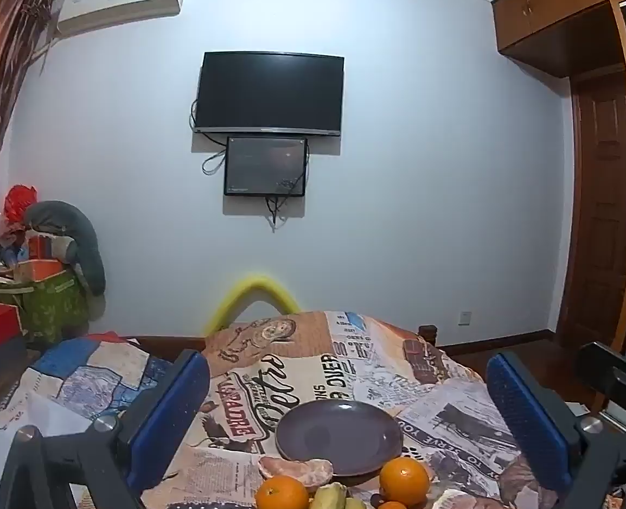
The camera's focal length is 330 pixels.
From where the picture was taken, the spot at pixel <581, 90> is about 1.59 metres away.
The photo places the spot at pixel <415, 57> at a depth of 1.62 metres.
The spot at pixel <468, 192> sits 1.80 metres from the camera.
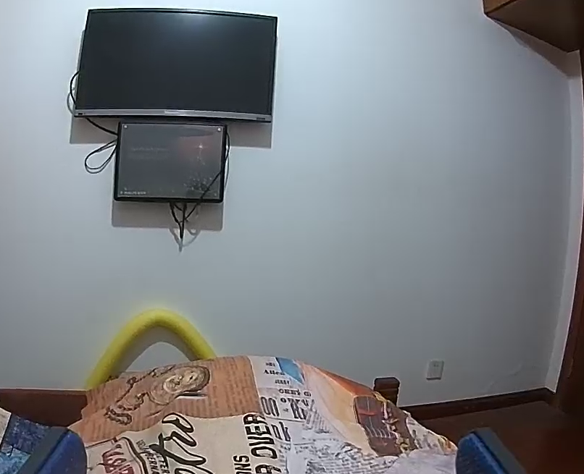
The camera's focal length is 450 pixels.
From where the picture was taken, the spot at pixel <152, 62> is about 1.49 metres away.
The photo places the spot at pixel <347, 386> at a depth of 0.90 metres.
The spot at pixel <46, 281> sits 1.50 metres from the camera.
